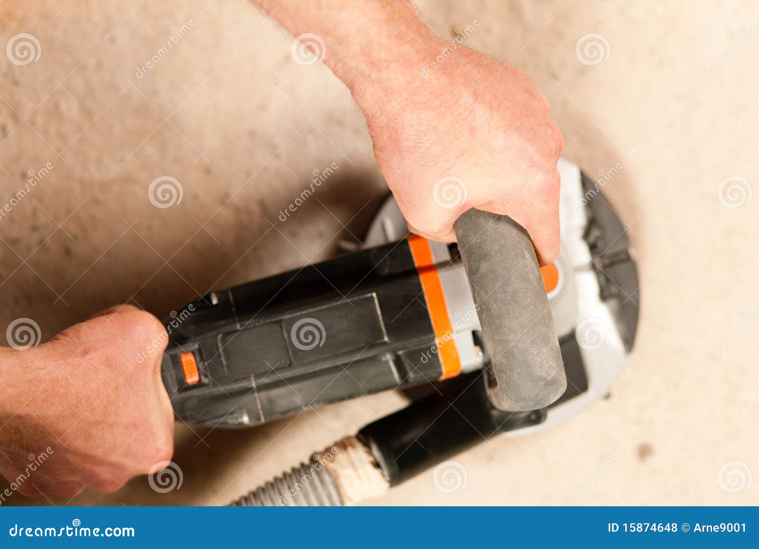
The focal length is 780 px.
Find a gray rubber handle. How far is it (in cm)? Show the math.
Position in the image: (511, 310)
Edge pixels: (482, 211), (538, 407)
Size in the image = sqrt((538 - 482)^2 + (407 - 211)^2) = 204 px
True size ≈ 11.7 cm
Depth = focal length * true size / size in the image = 780 * 11.7 / 204 = 44.7 cm
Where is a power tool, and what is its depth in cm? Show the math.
Position in the image: (416, 341)
Edge pixels: (173, 402), (636, 288)
Size in the image = sqrt((636 - 173)^2 + (402 - 288)^2) = 477 px
True size ≈ 33.9 cm
Depth = focal length * true size / size in the image = 780 * 33.9 / 477 = 55.4 cm
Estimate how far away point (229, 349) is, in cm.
54.1
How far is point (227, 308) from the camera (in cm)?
56.0
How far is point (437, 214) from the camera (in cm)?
49.4
